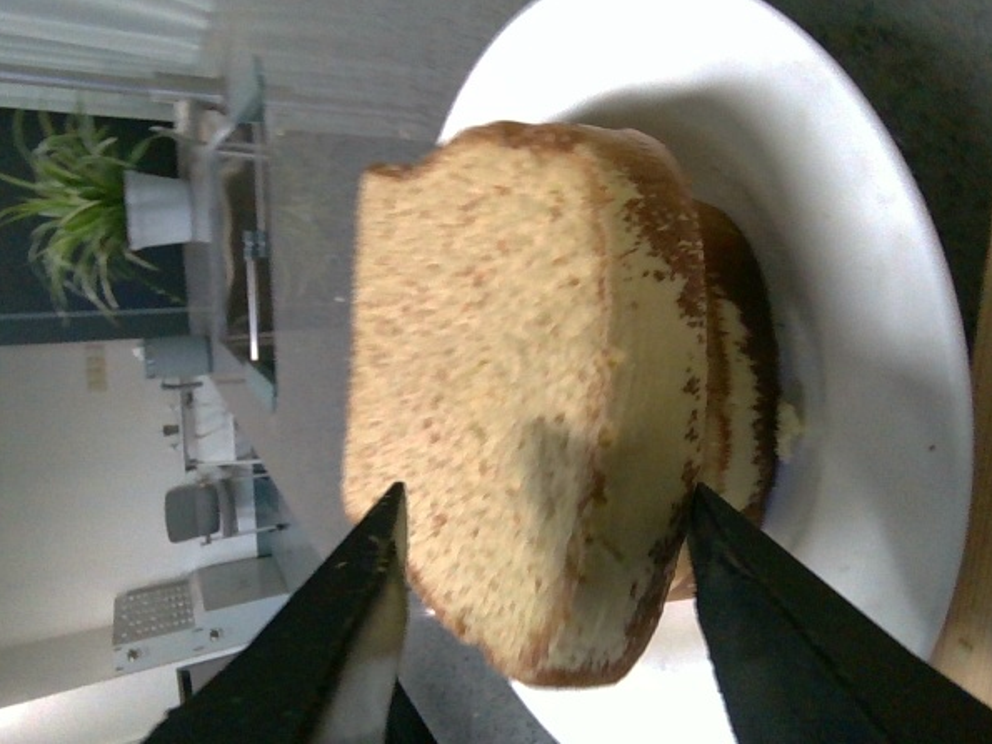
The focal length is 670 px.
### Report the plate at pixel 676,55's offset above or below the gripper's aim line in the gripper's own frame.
2 inches up

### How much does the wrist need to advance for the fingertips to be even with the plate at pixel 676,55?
3 inches

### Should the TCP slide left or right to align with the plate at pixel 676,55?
right

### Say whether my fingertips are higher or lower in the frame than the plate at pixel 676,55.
lower

